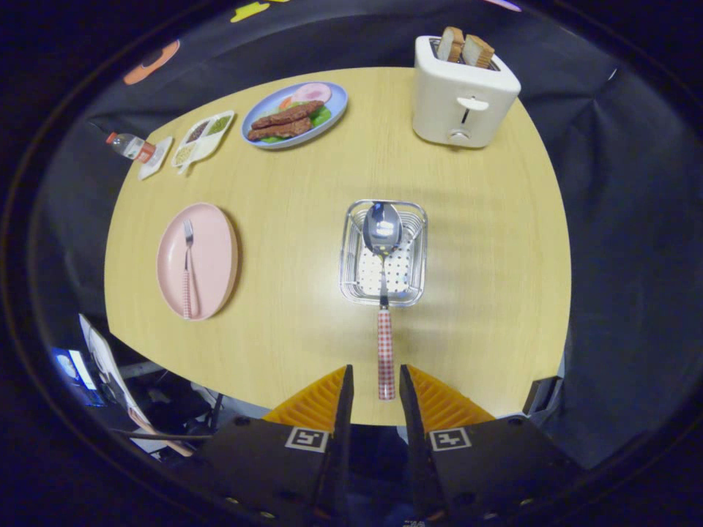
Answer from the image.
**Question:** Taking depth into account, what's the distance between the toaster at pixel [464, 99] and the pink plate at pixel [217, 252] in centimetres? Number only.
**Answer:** 42.7

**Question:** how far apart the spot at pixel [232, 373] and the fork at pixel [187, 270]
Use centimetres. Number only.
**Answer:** 21.6

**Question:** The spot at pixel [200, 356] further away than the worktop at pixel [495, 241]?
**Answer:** Yes.

